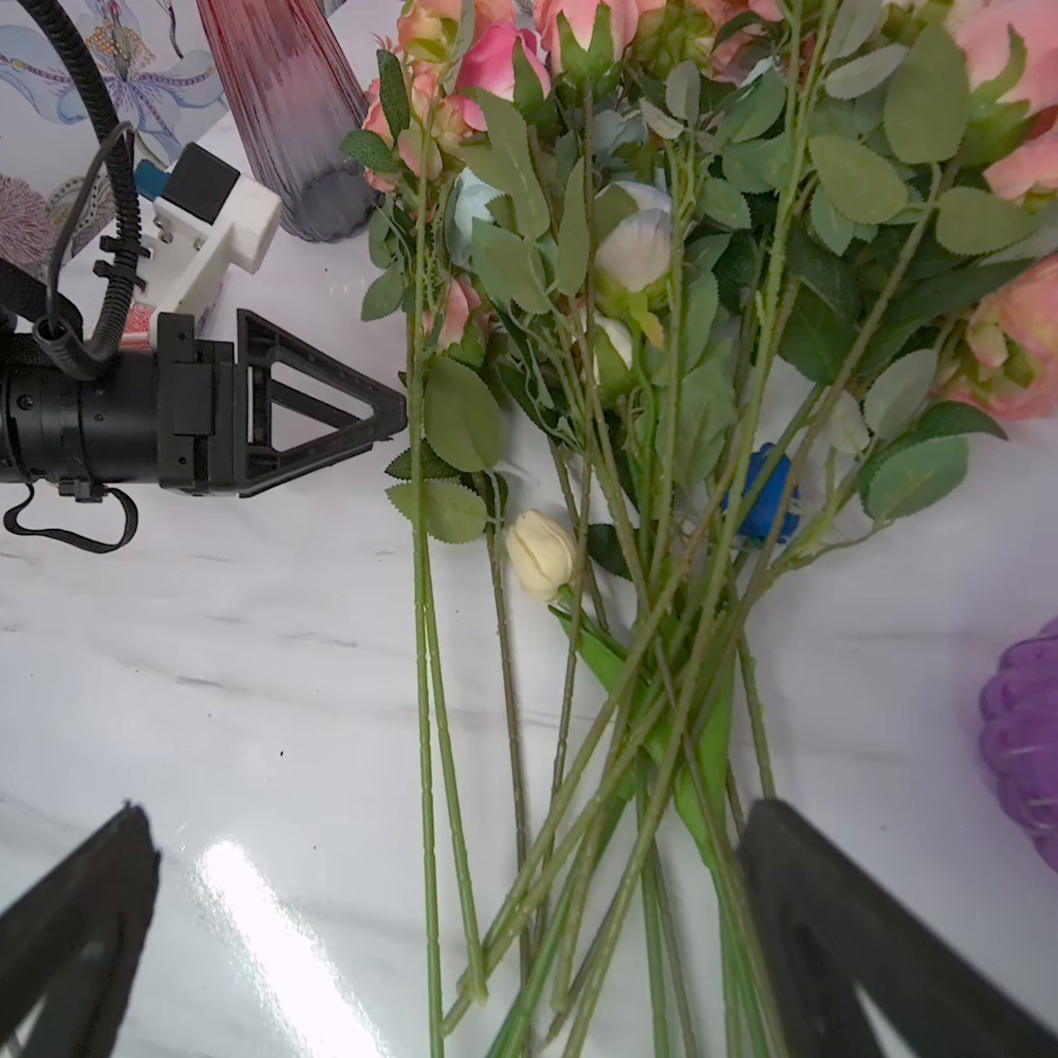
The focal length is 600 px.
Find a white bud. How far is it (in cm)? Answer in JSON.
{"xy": [538, 542], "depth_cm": 29.3}
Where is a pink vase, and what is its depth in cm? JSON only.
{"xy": [295, 98], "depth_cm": 39.6}
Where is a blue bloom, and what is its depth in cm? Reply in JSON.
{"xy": [763, 508], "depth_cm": 27.9}
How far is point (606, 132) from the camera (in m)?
0.376
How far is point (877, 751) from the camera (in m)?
0.254
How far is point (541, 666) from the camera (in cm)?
30.1
